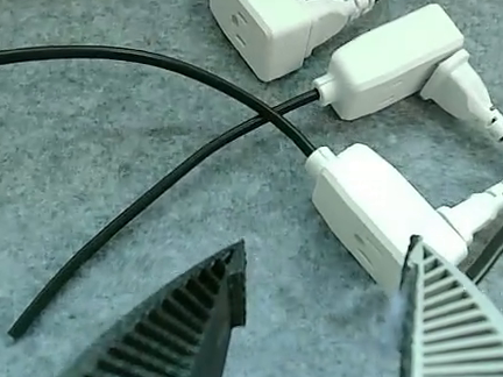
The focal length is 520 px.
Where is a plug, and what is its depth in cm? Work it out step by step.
Pixel: (384, 64)
Edge pixels: (321, 97), (457, 29)
Apparent span = √((457 - 321)² + (97 - 29)²) = 152 px
Actual span ≈ 5.5 cm
Distance from the camera = focal length × actual span / apparent span = 520 × 5.5 / 152 = 18.8 cm
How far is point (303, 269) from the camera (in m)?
0.178
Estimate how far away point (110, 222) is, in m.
0.182
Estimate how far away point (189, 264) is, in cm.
17.7
